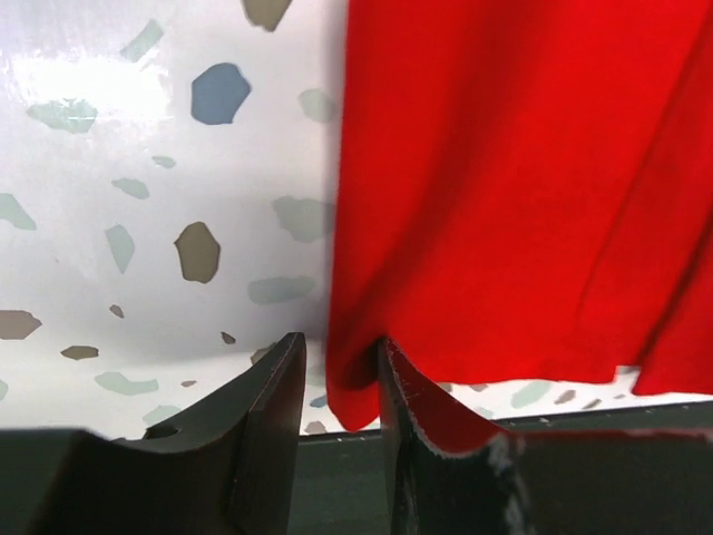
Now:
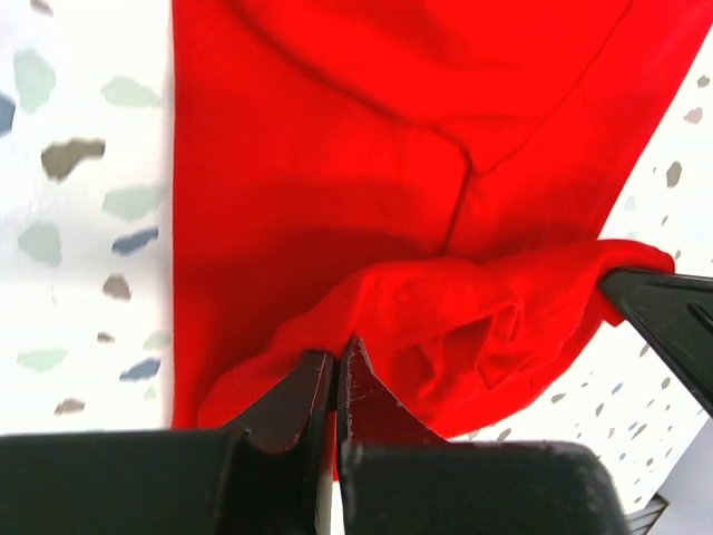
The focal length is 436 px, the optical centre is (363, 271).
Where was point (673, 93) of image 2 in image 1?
out of view
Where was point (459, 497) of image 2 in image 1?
on the gripper
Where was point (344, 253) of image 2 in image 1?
out of view
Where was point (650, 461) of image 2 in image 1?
out of view
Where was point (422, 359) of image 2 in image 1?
out of view
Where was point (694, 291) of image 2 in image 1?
moved
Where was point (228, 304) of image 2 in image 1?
out of view
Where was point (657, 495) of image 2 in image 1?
out of view
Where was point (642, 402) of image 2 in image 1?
out of view
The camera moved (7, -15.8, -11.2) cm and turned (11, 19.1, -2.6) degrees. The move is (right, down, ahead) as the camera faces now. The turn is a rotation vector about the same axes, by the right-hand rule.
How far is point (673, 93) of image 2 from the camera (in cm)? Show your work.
Match in image 1: out of view, so can't triangulate
Depth ≈ 23.9 cm
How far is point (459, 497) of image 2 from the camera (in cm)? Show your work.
Match in image 1: it moves with the camera, so can't triangulate
Depth ≈ 3.1 cm
